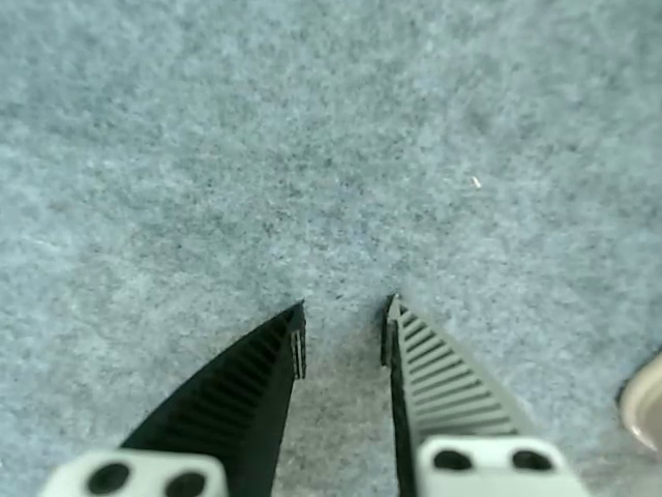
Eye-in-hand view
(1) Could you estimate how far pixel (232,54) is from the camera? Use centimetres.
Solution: 9.2 cm
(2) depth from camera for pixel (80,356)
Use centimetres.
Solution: 13.1 cm
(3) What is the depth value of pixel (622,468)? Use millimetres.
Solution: 146 mm
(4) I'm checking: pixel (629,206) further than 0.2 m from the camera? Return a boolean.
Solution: false
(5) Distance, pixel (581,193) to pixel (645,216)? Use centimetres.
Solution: 1.7 cm
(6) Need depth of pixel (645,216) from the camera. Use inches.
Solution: 4.2 in
